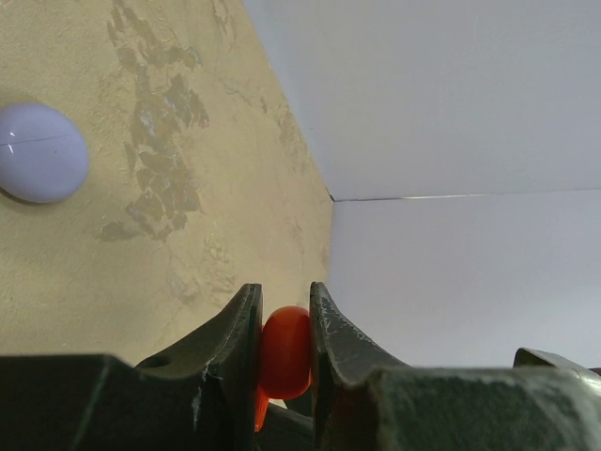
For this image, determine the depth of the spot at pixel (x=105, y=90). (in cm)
approximately 24.0 cm
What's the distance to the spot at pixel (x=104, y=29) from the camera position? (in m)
approximately 0.240 m
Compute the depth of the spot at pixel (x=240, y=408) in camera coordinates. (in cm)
approximately 8.4 cm
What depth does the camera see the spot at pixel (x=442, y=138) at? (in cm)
approximately 66.5 cm
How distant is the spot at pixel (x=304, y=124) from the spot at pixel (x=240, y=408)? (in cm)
approximately 61.7 cm
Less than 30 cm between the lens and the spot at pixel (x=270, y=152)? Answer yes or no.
no
